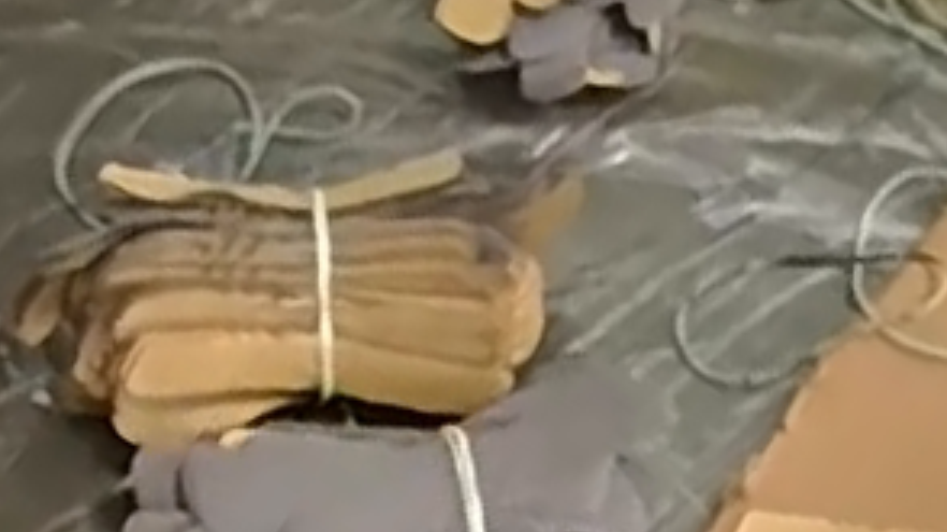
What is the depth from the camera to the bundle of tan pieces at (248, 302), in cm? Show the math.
Opposite edges: (13, 319), (546, 302)
True span across the view ≈ 12.8 cm
Span in pixels = √((546 - 13)² + (319 - 302)²) = 533 px
Focal length ≈ 1800 px
Depth = focal length × true span / span in pixels = 1800 × 12.8 / 533 = 43.2 cm
